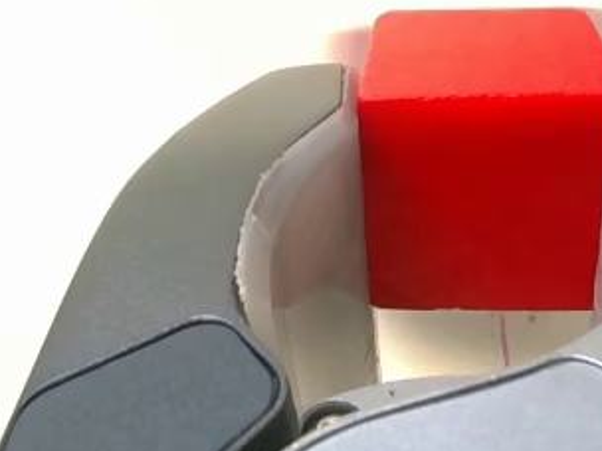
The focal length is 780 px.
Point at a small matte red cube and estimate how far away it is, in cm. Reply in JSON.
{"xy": [488, 157], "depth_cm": 11.2}
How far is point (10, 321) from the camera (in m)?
0.20
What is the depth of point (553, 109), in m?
0.11
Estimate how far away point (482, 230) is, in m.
0.12
